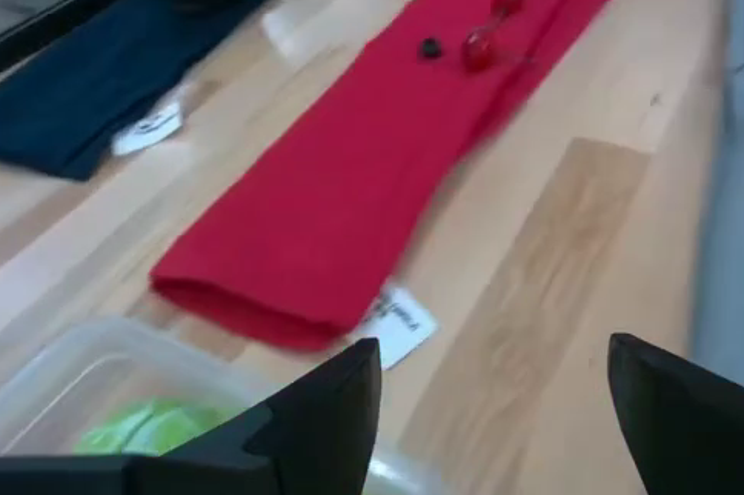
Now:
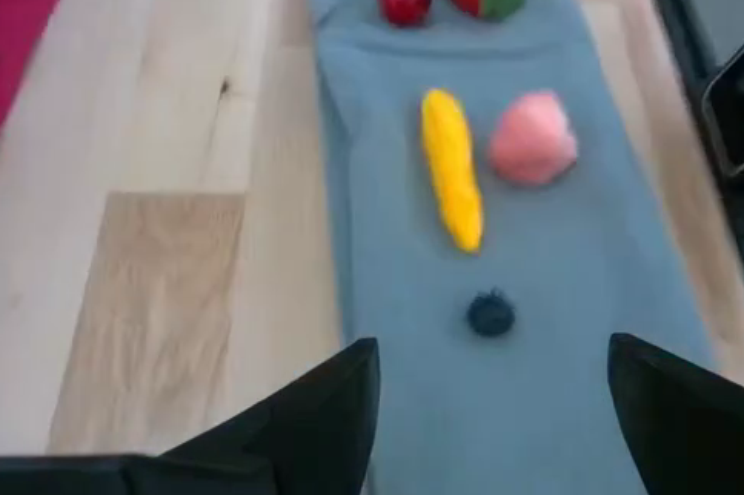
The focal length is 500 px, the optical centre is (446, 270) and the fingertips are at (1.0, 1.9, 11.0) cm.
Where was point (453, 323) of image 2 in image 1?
out of view
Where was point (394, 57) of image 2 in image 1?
out of view
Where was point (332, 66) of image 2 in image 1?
[739, 91]
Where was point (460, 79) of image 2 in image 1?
out of view
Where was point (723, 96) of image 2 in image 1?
out of view
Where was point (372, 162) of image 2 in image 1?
out of view
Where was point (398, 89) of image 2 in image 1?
out of view
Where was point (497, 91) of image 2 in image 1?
out of view
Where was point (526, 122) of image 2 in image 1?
out of view
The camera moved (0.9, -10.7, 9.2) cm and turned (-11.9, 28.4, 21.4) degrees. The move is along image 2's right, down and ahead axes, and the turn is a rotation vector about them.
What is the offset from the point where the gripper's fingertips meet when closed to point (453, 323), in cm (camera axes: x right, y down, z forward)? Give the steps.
In image 1: out of view, so can't triangulate
Depth by eye ~ 16.2 cm
Right of the camera = (x - centre x) * depth / focal length = (453 - 446) * 16.2 / 500 = 0.2 cm
Down from the camera = (y - centre y) * depth / focal length = (323 - 270) * 16.2 / 500 = 1.7 cm
Offset = (right, down, depth) - fingertips = (0.2, 1.7, 16.2) - (1.0, 1.9, 11.0) = (-0.8, -0.2, 5.2) cm
Would closing now pinch that exact spot? no
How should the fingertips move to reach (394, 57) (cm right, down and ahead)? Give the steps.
In image 1: out of view, so can't triangulate
Depth by eye ~ 20.1 cm
Right of the camera = (x - centre x) * depth / focal length = (394 - 446) * 20.1 / 500 = -2.1 cm
Down from the camera = (y - centre y) * depth / focal length = (57 - 270) * 20.1 / 500 = -8.6 cm
Offset = (right, down, depth) - fingertips = (-2.1, -8.6, 20.1) - (1.0, 1.9, 11.0) = (-3.1, -10.5, 9.1) cm
Would closing now pinch that exact spot? no
